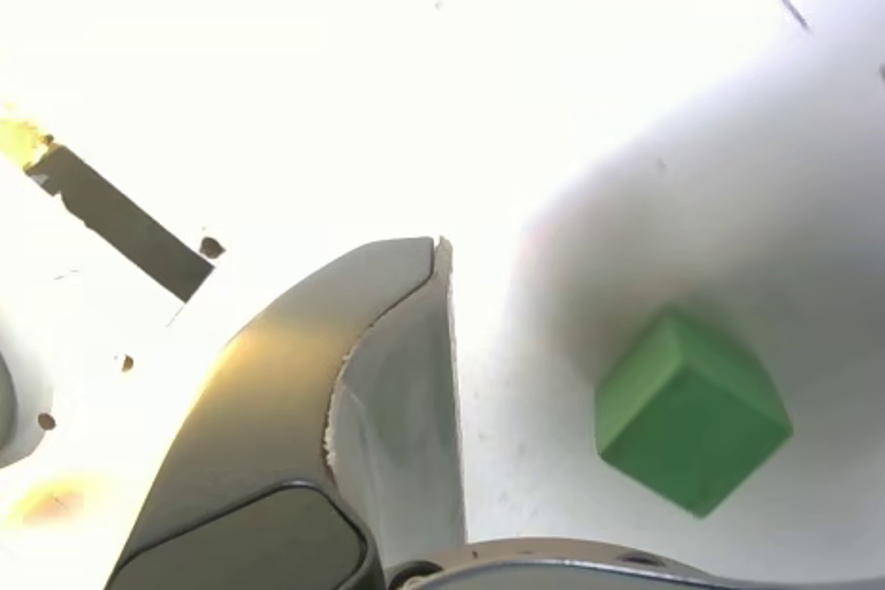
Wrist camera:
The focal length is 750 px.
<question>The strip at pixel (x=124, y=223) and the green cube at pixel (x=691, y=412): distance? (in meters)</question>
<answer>around 0.195m</answer>
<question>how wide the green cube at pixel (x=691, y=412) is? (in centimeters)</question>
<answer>around 5.2cm</answer>
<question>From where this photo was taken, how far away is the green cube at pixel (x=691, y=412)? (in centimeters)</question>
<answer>around 20.7cm</answer>
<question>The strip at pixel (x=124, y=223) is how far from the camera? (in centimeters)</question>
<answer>around 25.6cm</answer>
